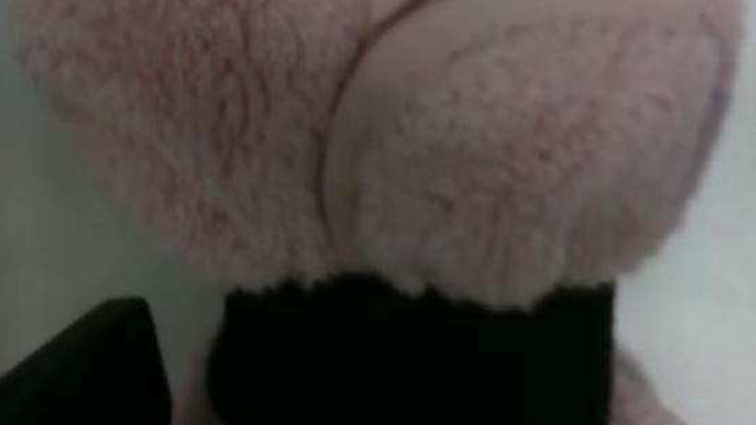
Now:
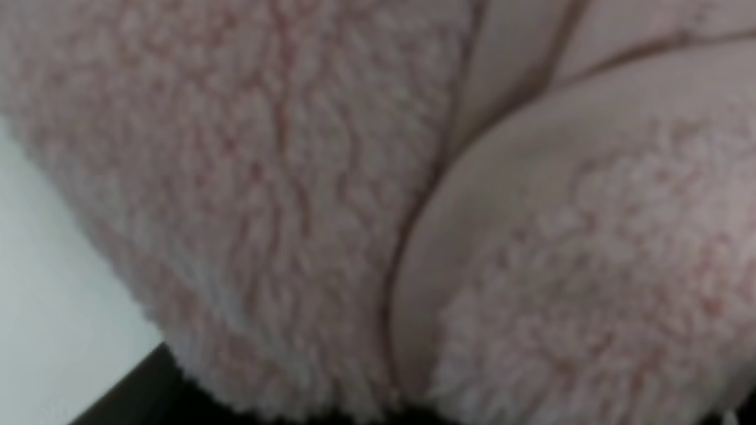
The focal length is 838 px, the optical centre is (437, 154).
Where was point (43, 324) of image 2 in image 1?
out of view
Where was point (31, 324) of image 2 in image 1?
out of view
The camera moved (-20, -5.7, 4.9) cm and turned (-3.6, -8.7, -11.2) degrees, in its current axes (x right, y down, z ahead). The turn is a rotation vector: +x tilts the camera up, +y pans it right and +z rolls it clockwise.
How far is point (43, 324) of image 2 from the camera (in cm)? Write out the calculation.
In image 1: out of view, so can't triangulate
Depth ≈ 16.0 cm
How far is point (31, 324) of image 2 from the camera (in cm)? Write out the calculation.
In image 1: out of view, so can't triangulate
Depth ≈ 16.0 cm
